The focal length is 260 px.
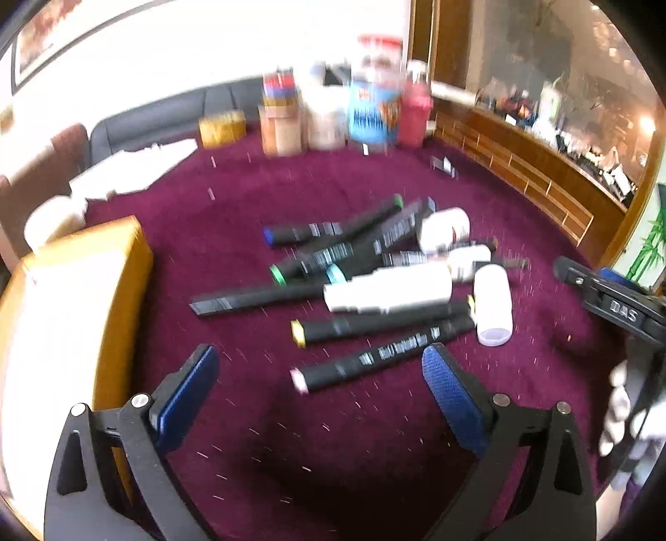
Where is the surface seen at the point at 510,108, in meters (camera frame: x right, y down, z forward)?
(0.781, -0.677, 0.668)

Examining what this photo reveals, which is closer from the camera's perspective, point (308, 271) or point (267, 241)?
point (308, 271)

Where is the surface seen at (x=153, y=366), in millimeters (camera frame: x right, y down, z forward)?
(-117, 65, 144)

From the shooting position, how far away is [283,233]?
22.3 cm

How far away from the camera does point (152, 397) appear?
6.6 cm

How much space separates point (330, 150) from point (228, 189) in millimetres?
199

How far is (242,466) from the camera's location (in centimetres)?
10.8

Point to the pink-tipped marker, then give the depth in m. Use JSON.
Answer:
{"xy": [366, 362], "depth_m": 0.143}

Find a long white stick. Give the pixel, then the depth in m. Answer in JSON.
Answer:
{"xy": [387, 289], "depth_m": 0.167}

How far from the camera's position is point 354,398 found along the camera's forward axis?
14.0 cm

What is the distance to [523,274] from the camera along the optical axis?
0.216 meters

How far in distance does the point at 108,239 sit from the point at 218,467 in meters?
0.210

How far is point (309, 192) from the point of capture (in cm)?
30.4

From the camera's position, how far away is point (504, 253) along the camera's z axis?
0.782 ft

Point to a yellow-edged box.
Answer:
(71, 316)

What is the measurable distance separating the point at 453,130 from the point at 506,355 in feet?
4.035

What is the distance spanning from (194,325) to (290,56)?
5.534 ft

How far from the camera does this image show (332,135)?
41.1cm

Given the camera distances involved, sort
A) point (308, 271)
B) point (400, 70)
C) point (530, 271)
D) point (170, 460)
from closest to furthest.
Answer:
point (170, 460) < point (308, 271) < point (530, 271) < point (400, 70)

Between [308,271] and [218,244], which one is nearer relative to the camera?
[308,271]
